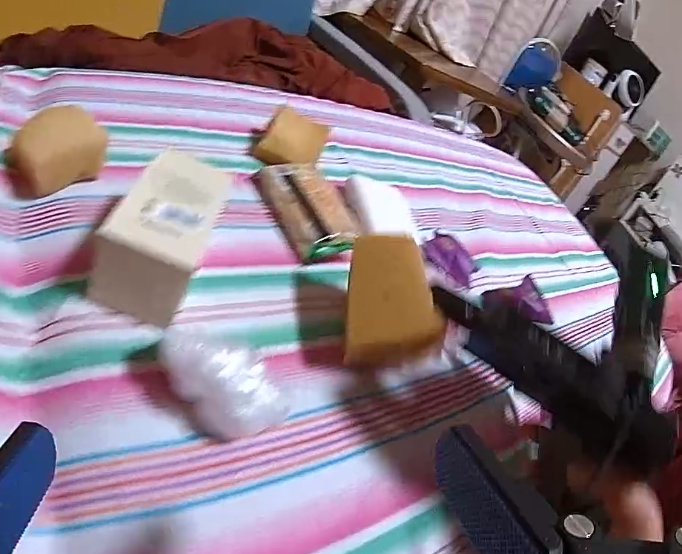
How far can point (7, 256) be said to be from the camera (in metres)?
0.214

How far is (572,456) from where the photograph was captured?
0.698 feet

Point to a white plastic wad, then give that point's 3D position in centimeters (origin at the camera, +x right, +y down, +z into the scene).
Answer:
(225, 381), at (-5.1, 4.7, 19.6)

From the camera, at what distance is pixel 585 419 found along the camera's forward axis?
7.68 inches

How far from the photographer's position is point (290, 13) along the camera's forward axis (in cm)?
98.6

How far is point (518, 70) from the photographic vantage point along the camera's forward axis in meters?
1.799

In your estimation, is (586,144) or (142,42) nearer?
(142,42)

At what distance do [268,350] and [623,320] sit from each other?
20.1 centimetres

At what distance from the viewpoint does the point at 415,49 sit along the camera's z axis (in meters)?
1.157

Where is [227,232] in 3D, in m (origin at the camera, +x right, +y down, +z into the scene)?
(-0.080, -0.031, 0.315)

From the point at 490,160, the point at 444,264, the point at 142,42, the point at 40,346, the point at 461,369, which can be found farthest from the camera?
the point at 490,160

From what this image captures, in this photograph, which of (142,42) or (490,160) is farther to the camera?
(490,160)

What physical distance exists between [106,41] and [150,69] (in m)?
0.064

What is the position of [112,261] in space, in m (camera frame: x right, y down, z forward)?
(-0.110, -0.008, 0.201)

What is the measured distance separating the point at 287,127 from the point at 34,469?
1.246 ft

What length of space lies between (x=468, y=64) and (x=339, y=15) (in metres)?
0.521

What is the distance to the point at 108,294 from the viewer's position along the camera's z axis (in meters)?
0.214

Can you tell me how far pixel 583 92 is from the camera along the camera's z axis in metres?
1.944
